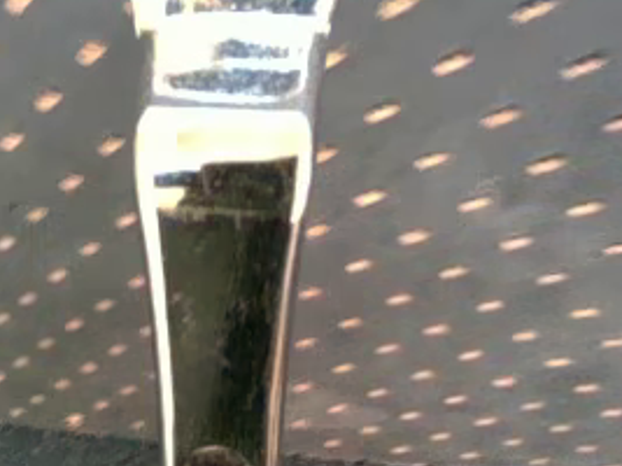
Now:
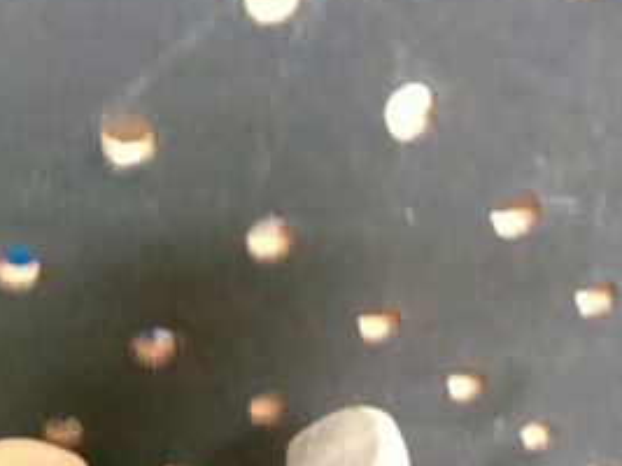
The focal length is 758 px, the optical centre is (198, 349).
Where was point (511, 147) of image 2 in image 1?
out of view
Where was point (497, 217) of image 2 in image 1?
out of view
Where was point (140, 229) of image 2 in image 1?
out of view
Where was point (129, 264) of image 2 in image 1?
out of view
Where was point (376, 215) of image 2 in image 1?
out of view
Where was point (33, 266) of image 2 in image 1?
out of view
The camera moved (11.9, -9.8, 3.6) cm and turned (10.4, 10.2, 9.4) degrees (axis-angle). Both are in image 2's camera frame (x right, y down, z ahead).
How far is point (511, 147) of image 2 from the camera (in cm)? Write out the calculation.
Match in image 1: out of view, so can't triangulate
Depth ≈ 8.2 cm
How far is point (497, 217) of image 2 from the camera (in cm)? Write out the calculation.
Match in image 1: out of view, so can't triangulate
Depth ≈ 8.7 cm
